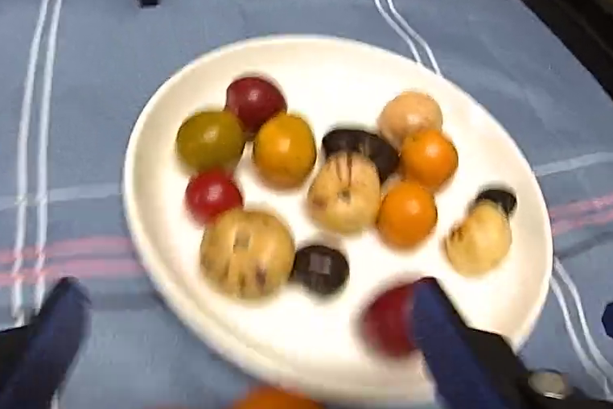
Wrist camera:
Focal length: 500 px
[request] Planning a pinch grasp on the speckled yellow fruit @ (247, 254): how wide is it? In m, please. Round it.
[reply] 0.04 meters.
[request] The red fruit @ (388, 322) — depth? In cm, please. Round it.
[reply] 20 centimeters.
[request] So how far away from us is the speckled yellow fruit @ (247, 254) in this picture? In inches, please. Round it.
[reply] 9 inches.
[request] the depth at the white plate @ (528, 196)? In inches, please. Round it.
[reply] 11 inches.
